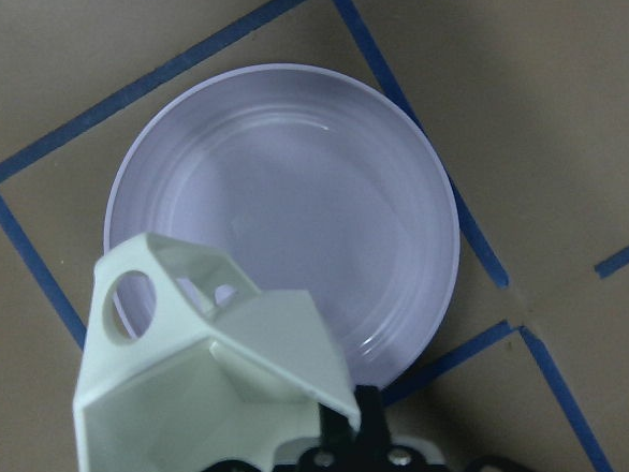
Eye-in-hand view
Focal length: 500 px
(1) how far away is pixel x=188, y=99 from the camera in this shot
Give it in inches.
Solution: ~10.8 in
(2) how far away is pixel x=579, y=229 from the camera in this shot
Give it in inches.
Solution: ~12.1 in
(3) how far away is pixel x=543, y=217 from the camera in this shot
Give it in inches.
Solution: ~12.1 in
